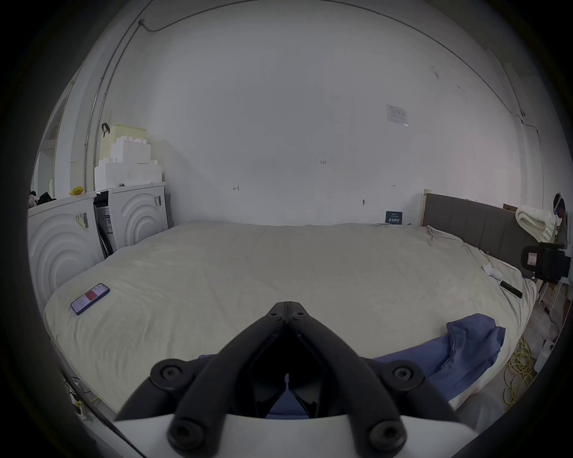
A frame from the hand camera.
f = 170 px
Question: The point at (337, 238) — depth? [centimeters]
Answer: About 88.8 centimeters

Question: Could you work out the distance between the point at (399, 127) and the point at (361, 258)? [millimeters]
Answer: About 1229 millimeters

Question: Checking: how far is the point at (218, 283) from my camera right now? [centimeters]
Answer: About 46.5 centimeters

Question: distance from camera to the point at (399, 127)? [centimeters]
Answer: About 104.4 centimeters

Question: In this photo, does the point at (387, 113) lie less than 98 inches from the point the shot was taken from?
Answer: Yes

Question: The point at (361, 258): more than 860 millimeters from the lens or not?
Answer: No

